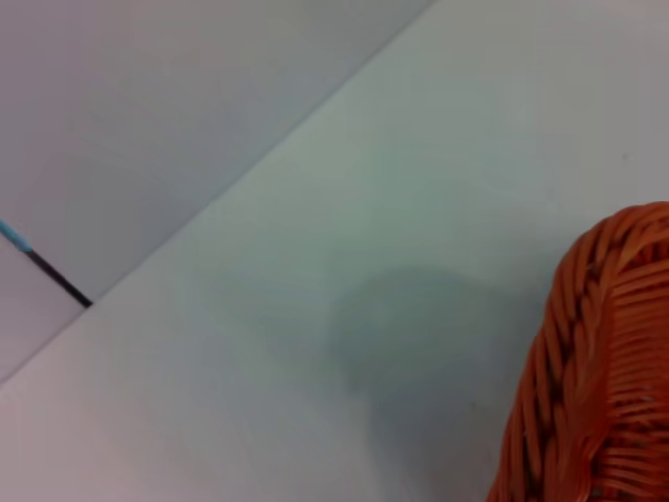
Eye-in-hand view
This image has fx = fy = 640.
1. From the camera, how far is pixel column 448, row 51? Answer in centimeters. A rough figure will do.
about 36 centimetres
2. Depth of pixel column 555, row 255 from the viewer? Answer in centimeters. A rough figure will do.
about 29 centimetres
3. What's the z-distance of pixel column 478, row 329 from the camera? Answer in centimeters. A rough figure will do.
about 27 centimetres
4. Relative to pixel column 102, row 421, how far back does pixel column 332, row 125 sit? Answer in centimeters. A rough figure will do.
about 6 centimetres
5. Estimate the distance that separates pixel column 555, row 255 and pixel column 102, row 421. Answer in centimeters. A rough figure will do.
about 21 centimetres
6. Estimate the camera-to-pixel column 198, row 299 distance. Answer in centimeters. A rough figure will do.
about 30 centimetres
